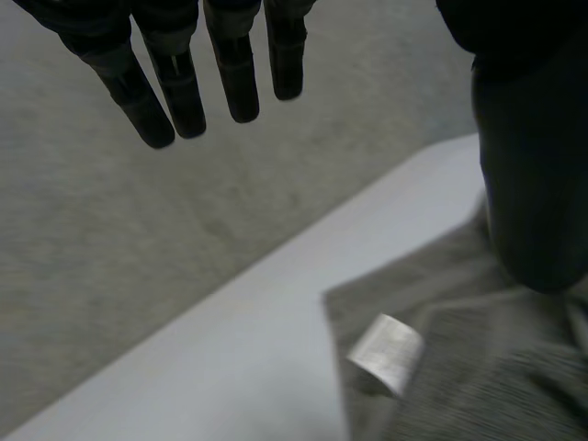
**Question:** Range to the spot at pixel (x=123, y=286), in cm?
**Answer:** I'd estimate 60.9 centimeters.

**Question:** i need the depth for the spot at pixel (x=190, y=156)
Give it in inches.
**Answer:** 26.3 inches from the camera.

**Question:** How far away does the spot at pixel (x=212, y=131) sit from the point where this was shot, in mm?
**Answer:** Roughly 688 millimeters from the viewpoint.

